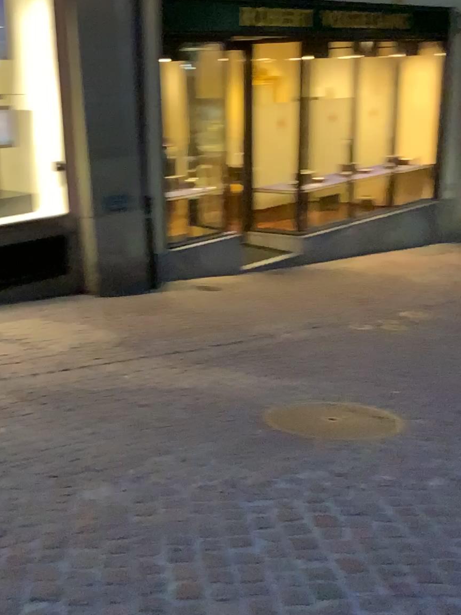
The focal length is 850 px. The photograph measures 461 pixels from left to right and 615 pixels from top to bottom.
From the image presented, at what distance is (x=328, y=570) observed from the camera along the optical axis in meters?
2.67

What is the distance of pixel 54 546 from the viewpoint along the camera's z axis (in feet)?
9.05

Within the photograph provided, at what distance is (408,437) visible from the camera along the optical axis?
4026mm

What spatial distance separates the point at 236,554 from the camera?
2.75 meters

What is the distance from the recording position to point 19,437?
3866 mm

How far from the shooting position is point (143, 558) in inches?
106

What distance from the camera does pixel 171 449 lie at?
147 inches

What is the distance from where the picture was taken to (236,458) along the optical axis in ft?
12.0

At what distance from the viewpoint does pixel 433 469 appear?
358 cm
